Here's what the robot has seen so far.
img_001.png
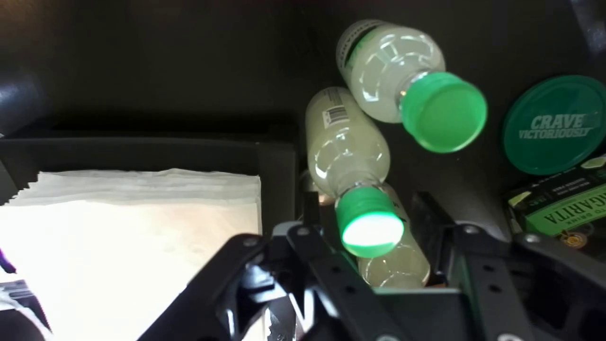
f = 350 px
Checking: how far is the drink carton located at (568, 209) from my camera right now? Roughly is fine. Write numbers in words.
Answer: two hundred seventy-four millimetres
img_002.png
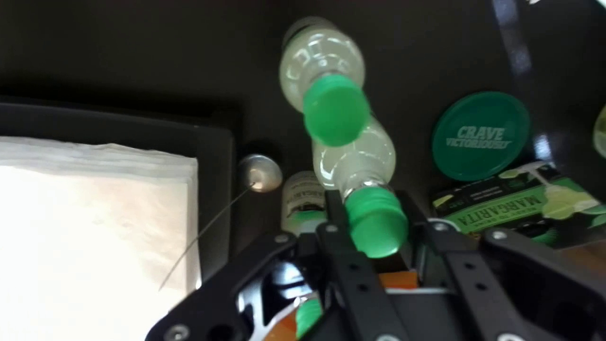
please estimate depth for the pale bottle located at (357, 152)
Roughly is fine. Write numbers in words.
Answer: one hundred seventy-six millimetres
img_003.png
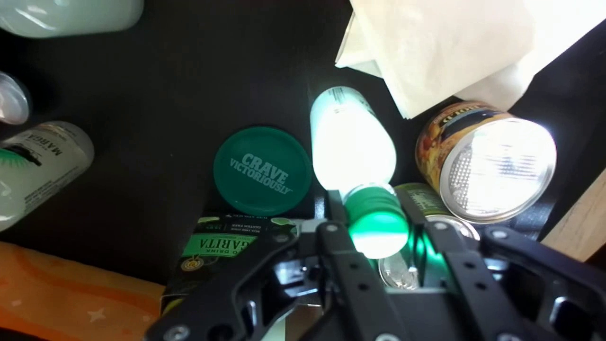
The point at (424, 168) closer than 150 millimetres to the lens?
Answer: no
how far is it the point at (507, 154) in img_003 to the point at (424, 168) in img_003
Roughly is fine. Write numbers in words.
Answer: sixty-one millimetres
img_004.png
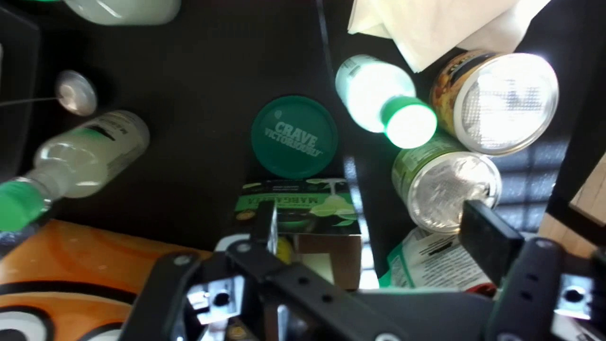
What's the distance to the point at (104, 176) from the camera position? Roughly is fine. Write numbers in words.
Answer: two hundred sixty-five millimetres
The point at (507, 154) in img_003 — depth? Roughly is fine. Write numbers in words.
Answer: two hundred fifty-six millimetres
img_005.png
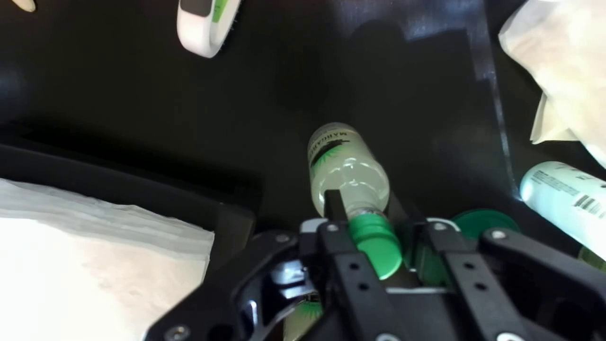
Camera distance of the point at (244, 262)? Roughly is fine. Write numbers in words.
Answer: one hundred six millimetres
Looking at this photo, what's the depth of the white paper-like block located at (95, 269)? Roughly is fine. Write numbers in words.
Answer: two hundred forty-two millimetres
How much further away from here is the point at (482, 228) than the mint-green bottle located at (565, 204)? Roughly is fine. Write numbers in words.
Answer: sixty-five millimetres
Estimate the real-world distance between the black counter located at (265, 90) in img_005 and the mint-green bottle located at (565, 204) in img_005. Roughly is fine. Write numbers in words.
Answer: two hundred fifty-one millimetres
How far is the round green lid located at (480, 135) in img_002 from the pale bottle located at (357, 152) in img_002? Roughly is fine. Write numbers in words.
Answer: one hundred ninety-seven millimetres
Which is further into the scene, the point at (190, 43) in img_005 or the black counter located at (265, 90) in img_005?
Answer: the black counter located at (265, 90) in img_005
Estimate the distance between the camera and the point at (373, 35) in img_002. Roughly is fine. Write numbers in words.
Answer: two hundred seventy-seven millimetres
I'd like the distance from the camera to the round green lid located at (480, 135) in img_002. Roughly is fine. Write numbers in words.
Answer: three hundred eighteen millimetres
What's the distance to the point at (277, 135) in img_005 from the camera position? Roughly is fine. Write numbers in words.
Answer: two hundred ninety-eight millimetres
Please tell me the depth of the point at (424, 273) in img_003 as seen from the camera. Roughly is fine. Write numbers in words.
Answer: one hundred thirty-one millimetres
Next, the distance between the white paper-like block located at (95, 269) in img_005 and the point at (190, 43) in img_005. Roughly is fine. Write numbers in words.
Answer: one hundred sixty-nine millimetres
